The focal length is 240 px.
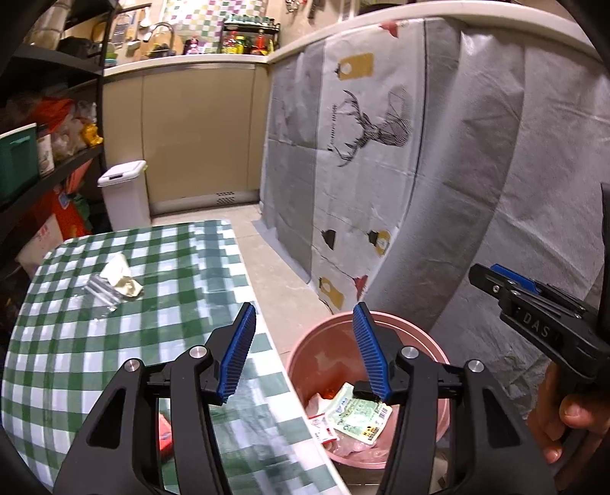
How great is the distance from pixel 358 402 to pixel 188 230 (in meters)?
0.492

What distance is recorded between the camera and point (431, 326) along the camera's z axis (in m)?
0.371

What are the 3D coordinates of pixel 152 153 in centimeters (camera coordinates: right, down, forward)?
(-72.6, -44.9, 87.4)

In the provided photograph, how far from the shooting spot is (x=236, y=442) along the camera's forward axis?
6.02 inches

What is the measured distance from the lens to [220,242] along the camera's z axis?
423 millimetres

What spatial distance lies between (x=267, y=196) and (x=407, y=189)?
773mm

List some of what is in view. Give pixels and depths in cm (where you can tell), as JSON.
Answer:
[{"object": "pink bin", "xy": [385, 318], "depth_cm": 35.9}, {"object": "grey printed cloth", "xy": [439, 171], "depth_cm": 28.2}, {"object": "red packet", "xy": [166, 434]}, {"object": "clear plastic scrap", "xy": [101, 291]}, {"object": "green-checked table", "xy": [160, 259], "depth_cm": 35.5}, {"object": "crumpled pale wrapper", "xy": [122, 276], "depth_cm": 26.2}]

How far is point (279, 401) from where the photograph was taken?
19.8 centimetres

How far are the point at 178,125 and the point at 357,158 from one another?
890 millimetres

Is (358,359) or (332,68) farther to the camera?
(332,68)

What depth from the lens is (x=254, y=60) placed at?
0.832 m

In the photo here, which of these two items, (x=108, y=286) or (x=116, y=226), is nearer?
(x=108, y=286)

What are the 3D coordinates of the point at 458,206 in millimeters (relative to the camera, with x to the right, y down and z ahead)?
(219, -59, 280)

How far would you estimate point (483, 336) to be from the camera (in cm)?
26.6

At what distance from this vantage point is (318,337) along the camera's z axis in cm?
33.8

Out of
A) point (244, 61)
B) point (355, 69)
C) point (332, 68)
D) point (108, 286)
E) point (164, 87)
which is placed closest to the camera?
point (108, 286)

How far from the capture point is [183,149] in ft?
3.105

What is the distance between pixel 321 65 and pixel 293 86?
195 millimetres
